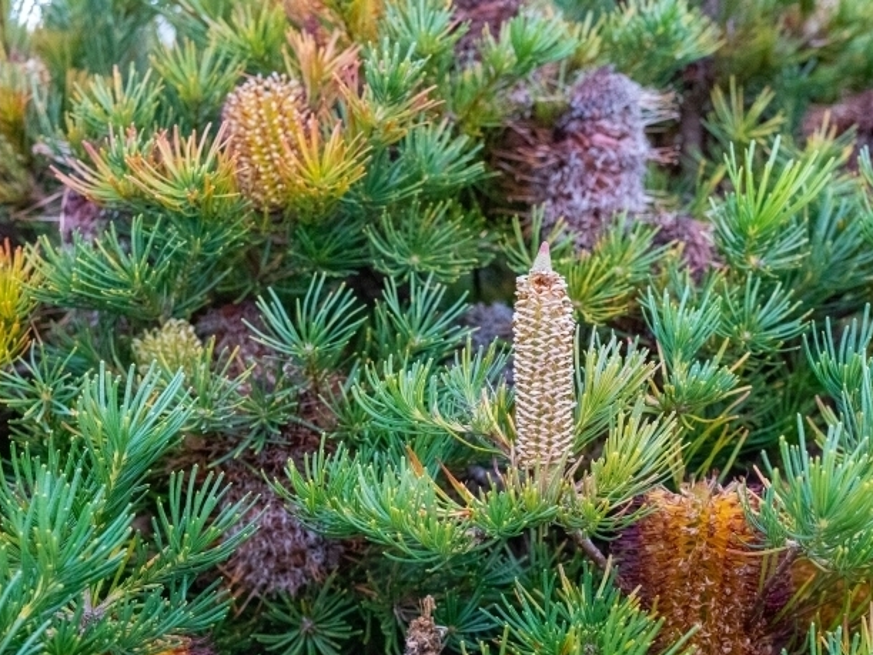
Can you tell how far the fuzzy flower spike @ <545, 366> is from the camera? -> The camera sees the fuzzy flower spike @ <545, 366> at a depth of 87.3 centimetres.
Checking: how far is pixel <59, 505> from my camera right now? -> From where the picture was taken, pixel <59, 505> is about 84.1 centimetres away.
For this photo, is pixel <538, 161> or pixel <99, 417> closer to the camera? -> In the depth comparison of pixel <538, 161> and pixel <99, 417>, the closer one is pixel <99, 417>.
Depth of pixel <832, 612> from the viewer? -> The range from the camera to pixel <832, 612> is 98.3 centimetres.
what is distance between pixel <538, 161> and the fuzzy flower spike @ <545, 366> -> Measured point to point, pixel <538, 161> and the fuzzy flower spike @ <545, 366> are 36.8 centimetres apart.
